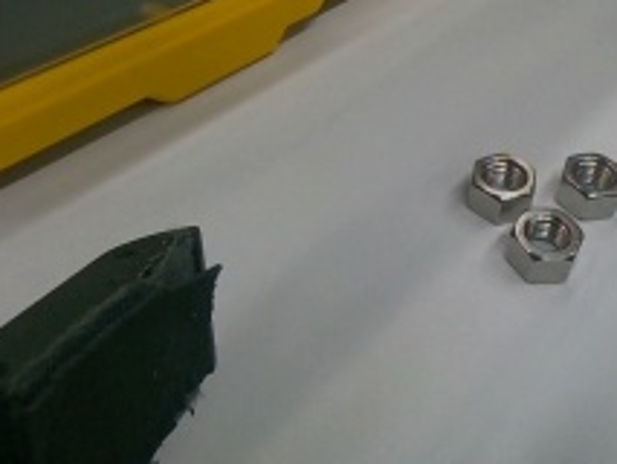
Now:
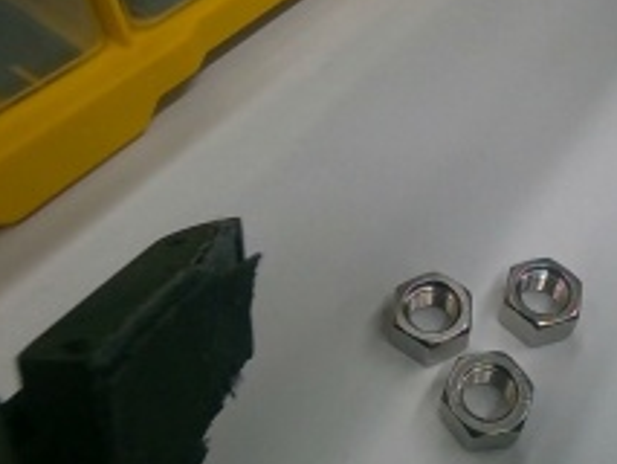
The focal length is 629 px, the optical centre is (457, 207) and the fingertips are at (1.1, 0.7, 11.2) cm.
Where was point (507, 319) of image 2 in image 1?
[563, 194]
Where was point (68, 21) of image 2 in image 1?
out of view
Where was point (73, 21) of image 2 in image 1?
out of view
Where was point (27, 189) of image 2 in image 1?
[184, 78]
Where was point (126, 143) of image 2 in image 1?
[257, 59]
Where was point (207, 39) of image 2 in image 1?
out of view
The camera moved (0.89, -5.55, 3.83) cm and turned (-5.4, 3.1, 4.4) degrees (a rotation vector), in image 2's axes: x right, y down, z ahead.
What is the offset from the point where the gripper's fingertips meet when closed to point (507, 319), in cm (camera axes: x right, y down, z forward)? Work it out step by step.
In image 1: (563, 194)
Lens distortion: small
With the camera's turn undone = (563, 194) rotated by (5.4, -3.1, -4.4) degrees = (525, 128)
Shift in y = 128 - 319 = -191 px
Pixels from centre = 128 - 207 = -79 px
Depth = (focal length × move down - pixels from centre × move ahead) / shift = (629 × (-5.55) - (-79) × 3.83) / (-191) = (-3490.95 - (-302.57)) / (-191) = -3188.38 / (-191) = 16.7 cm
Right of the camera = (x - centre x) × depth / focal length = (507 - 457) × 16.7 / 629 = 1.3 cm
Down from the camera = (y - centre y) × depth / focal length = (319 - 207) × 16.7 / 629 = 3.0 cm
Offset = (right, down, depth) - fingertips = (1.3, 3.0, 16.7) - (1.1, 0.7, 11.2) = (0.2, 2.3, 5.5) cm
Would closing now pinch that exact spot? no
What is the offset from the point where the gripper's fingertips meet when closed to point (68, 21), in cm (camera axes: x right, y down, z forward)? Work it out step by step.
In image 1: out of view, so can't triangulate
Depth ≈ 18.3 cm
Right of the camera ≈ -11.5 cm
Down from the camera ≈ -5.4 cm
Offset = (right, down, depth) - fingertips = (-11.5, -5.4, 18.3) - (1.1, 0.7, 11.2) = (-12.6, -6.1, 7.1) cm
Would closing now pinch that exact spot? no
